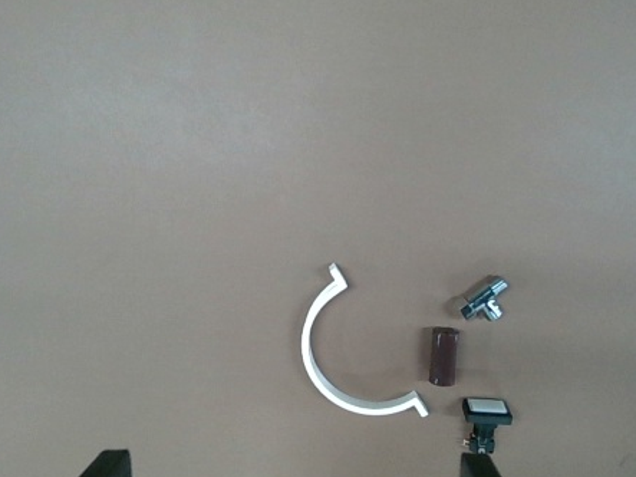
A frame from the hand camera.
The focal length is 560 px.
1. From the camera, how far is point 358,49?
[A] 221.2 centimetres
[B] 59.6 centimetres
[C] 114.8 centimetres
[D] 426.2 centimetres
B
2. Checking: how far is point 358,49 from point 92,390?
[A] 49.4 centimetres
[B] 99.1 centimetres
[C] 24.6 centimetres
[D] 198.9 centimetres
A
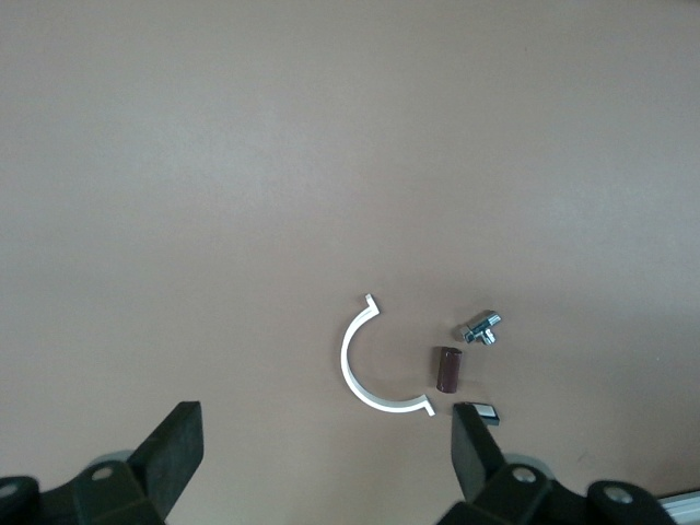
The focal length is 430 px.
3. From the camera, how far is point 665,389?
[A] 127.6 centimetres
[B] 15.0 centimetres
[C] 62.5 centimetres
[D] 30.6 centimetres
C
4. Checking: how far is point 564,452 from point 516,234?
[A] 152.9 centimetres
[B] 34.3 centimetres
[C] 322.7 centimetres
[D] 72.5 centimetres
B
